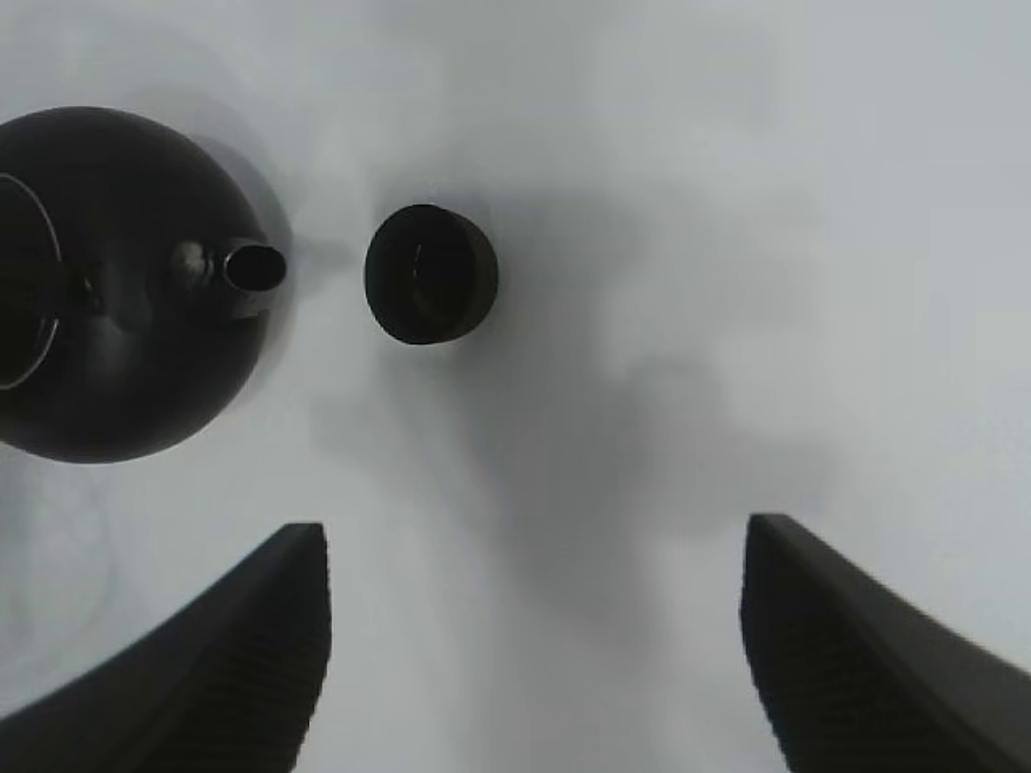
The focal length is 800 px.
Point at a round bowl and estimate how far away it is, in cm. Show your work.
Position in the image: (430, 274)
Edges: (431, 205), (431, 343)
Apparent span = 343 - 205 = 138 px
Real span: about 4.9 cm
Depth = focal length * real span / apparent span = 800 * 4.9 / 138 = 28.4 cm
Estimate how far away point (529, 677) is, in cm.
30.8
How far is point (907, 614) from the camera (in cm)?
8.8
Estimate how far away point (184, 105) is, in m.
0.377
